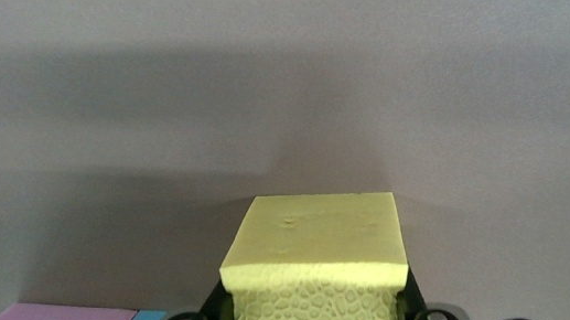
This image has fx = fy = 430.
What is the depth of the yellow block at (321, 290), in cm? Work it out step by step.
Real size ≈ 5.3 cm
Edges: (227, 290), (399, 290)
Apparent size = 399 - 227 = 172 px
Distance = focal length * real size / apparent size = 430 * 5.3 / 172 = 13.2 cm
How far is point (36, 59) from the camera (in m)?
0.174
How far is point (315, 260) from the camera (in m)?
0.127
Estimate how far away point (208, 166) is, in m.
0.183
